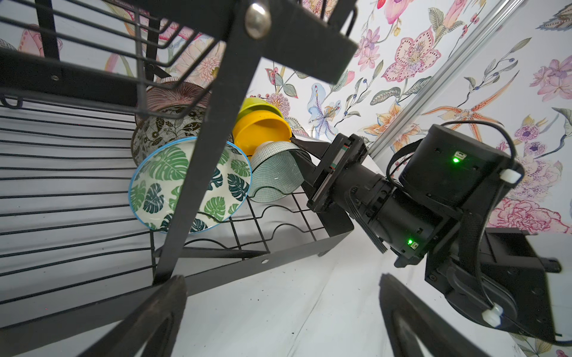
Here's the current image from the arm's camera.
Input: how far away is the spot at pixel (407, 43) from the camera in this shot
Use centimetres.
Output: 55.4 centimetres
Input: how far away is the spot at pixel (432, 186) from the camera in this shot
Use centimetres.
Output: 17.4 centimetres
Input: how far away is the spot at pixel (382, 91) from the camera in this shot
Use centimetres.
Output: 64.6 centimetres
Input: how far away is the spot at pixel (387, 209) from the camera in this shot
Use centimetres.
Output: 20.7 centimetres
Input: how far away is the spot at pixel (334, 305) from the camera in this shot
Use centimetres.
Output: 28.6 centimetres
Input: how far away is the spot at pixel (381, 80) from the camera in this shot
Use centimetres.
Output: 61.7 centimetres
